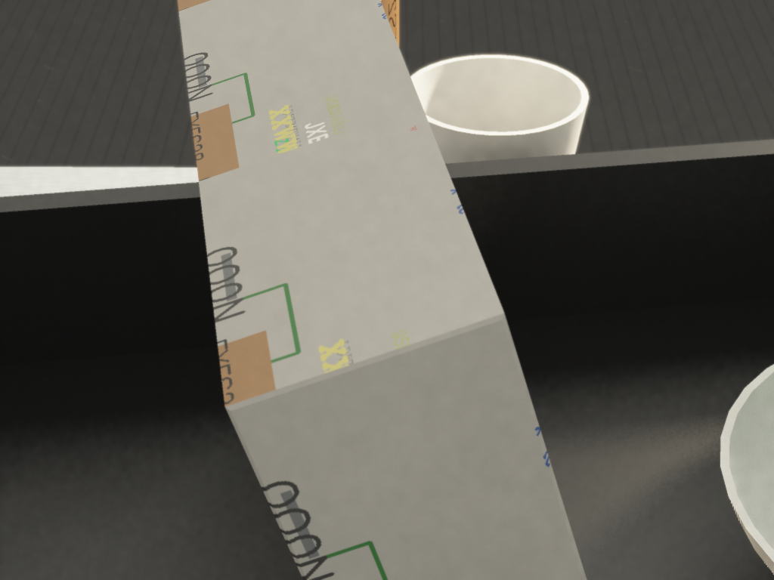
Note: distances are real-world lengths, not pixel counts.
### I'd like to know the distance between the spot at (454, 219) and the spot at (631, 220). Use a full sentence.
Measured point to point, the spot at (454, 219) and the spot at (631, 220) are 0.348 m apart.

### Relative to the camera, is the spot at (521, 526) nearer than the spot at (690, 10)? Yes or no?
yes

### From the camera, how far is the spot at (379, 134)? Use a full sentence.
The camera sees the spot at (379, 134) at a depth of 0.374 m.

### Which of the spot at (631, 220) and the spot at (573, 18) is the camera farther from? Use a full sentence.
From the camera's viewpoint, the farther of the spot at (631, 220) and the spot at (573, 18) is the spot at (573, 18).

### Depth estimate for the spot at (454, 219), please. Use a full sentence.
The distance between the lens and the spot at (454, 219) is 0.336 m.

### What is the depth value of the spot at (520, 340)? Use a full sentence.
Along the camera's viewing axis, the spot at (520, 340) is 0.677 m out.

